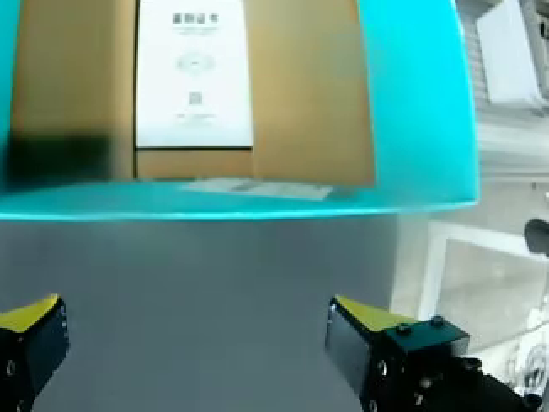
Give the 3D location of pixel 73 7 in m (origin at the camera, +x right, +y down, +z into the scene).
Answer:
(-0.204, -0.212, 0.289)

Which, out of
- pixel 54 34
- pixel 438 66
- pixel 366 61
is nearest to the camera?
pixel 438 66

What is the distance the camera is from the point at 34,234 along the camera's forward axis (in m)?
0.307

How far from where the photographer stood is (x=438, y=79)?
0.846 ft

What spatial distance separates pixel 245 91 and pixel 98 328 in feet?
0.959

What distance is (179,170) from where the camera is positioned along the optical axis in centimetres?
33.5

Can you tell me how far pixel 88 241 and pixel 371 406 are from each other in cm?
31.7

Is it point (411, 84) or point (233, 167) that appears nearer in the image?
point (411, 84)

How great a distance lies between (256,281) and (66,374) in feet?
0.806

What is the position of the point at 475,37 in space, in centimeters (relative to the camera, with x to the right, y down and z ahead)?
(85.9, -64.2, 116.7)

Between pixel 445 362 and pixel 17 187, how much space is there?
374 mm

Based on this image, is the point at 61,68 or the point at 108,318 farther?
the point at 108,318

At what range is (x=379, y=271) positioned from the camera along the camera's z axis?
0.394 m

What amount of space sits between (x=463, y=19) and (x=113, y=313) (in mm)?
1516

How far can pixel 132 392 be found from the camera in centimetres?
34.4

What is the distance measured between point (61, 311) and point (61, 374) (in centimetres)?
32.0

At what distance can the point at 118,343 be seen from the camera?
336mm

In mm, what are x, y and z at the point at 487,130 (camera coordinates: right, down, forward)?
(846, -266, 1187)

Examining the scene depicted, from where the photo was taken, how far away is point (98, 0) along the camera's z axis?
295mm

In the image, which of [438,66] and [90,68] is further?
[90,68]

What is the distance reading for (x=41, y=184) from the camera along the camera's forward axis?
0.295m

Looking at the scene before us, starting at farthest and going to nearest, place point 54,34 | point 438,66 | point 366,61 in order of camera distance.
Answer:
point 366,61, point 54,34, point 438,66

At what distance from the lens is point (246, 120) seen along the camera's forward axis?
0.344 meters
